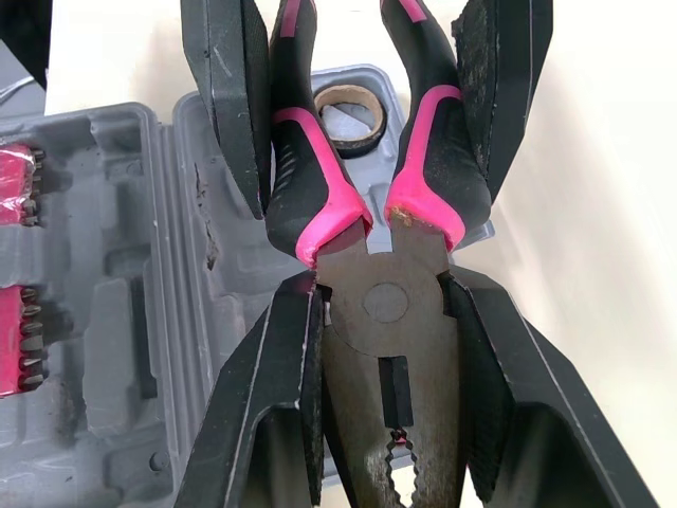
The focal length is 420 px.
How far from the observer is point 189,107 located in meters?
0.214

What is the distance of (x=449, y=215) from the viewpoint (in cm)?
8.1

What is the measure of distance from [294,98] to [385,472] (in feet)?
0.277

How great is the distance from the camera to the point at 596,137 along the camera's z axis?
24.7 centimetres

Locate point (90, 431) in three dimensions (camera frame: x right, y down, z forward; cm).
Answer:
(-9.9, 7.1, 16.4)

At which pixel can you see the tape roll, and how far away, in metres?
(353, 114), 0.226 metres

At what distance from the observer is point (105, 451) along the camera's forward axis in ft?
0.533

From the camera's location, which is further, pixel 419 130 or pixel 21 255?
pixel 21 255

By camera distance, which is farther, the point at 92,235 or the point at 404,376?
the point at 92,235

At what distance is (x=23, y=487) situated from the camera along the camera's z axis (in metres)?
0.157

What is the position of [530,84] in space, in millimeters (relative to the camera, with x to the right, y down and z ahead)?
(39, -34, 84)

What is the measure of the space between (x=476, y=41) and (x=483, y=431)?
0.260 feet

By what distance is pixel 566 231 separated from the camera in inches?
8.82

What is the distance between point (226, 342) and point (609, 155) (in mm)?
238

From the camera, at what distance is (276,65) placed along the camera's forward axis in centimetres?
10.8

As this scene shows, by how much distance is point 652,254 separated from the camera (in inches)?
8.77

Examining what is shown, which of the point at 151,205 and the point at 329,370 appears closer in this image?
the point at 329,370

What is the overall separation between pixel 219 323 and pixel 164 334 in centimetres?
2.4
